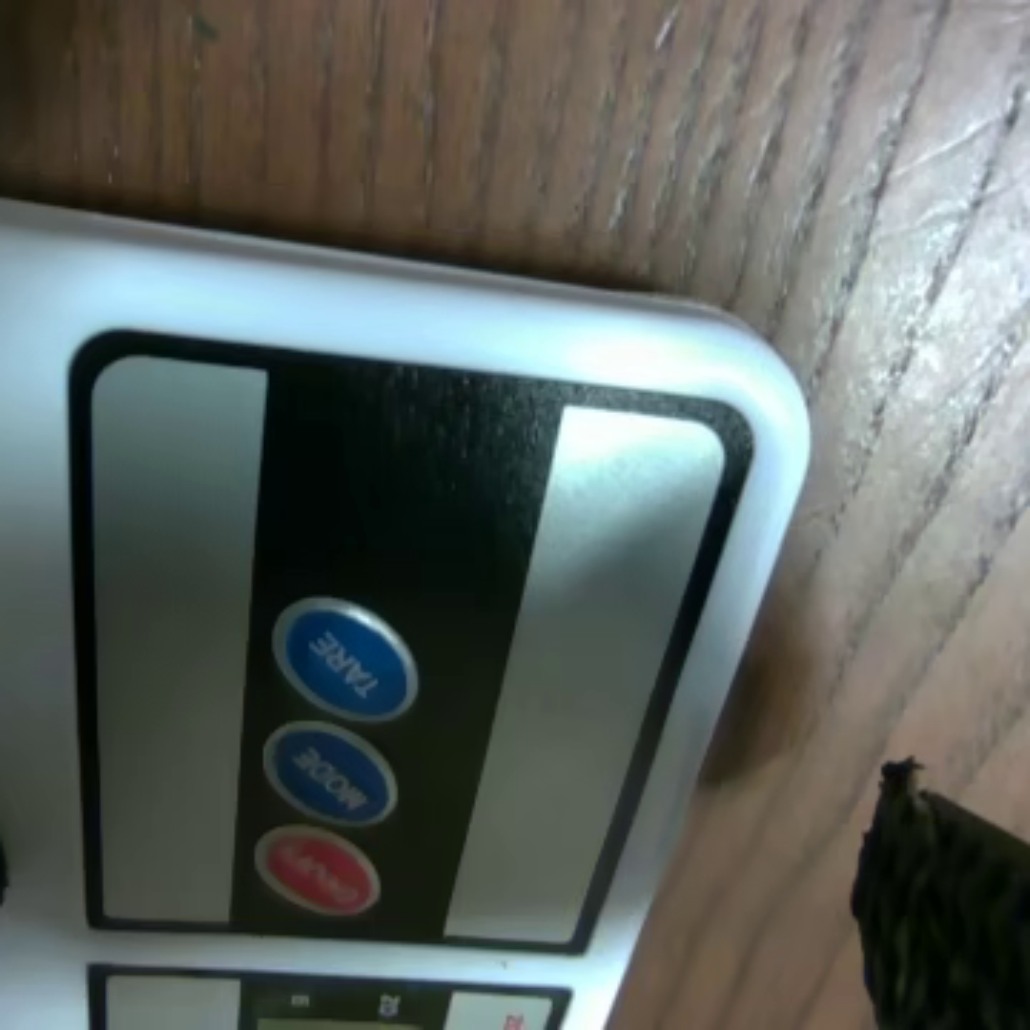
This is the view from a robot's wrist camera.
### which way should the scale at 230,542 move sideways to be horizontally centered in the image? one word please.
right

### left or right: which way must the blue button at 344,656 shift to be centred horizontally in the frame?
right

